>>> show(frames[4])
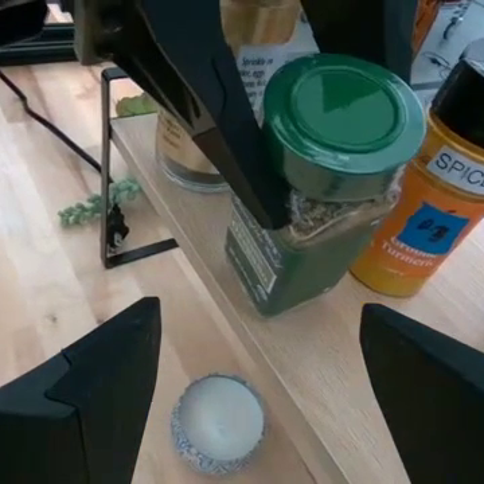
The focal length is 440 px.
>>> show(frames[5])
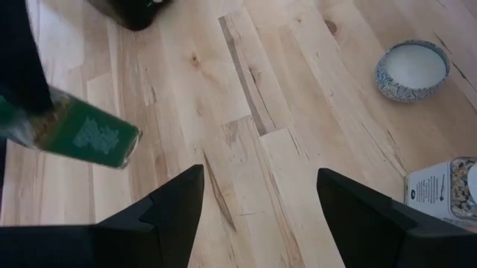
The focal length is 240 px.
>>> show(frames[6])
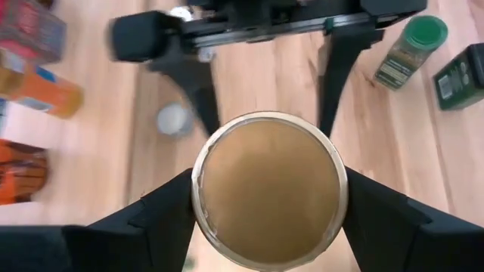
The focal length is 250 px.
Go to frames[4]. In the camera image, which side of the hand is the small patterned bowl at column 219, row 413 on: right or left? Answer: left
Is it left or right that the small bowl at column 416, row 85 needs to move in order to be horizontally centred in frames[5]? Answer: left
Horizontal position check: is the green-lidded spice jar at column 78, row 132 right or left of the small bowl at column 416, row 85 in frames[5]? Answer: left
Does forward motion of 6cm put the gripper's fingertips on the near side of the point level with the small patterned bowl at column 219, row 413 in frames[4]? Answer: yes
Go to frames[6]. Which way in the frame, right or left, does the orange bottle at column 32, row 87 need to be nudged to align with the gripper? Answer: right
